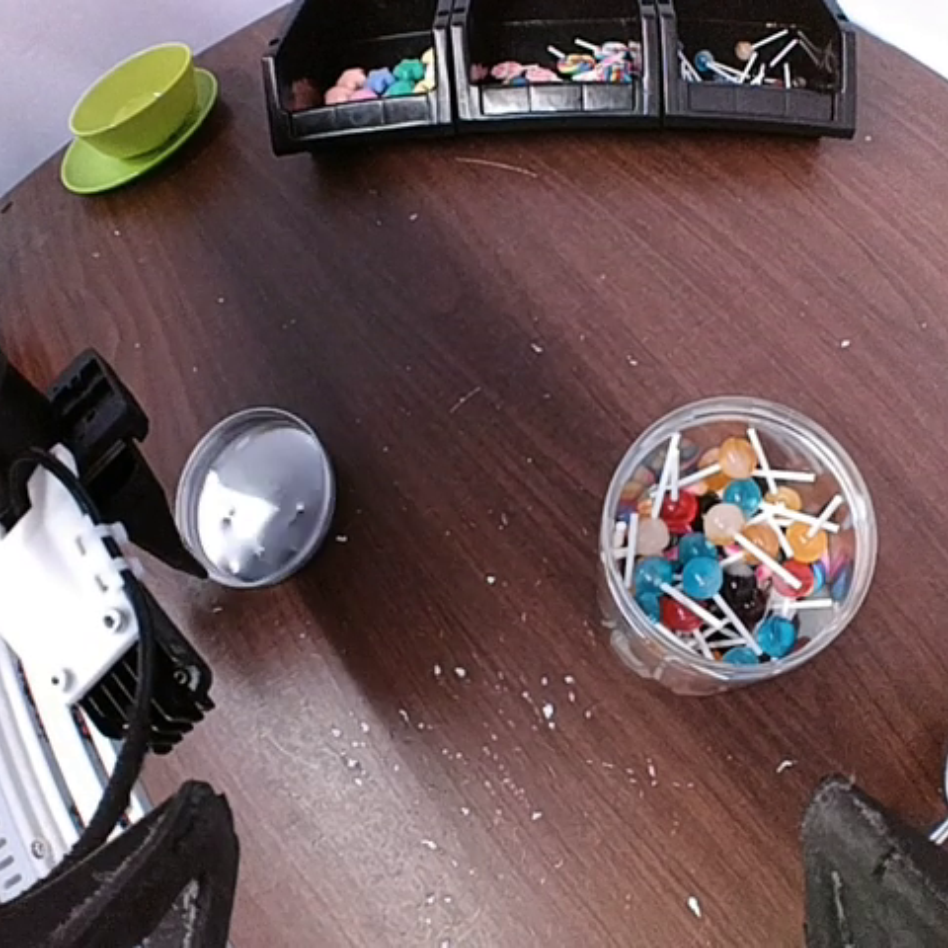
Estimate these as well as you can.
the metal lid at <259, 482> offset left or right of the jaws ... Left 12.4 cm.
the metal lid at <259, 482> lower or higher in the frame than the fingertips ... Higher.
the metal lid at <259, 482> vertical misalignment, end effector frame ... Down 4.7 cm.
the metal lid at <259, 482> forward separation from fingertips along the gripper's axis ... 22.6 cm.
